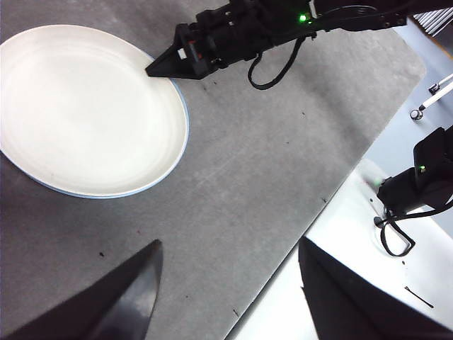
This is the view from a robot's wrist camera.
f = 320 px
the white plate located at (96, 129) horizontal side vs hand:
left
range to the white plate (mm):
364
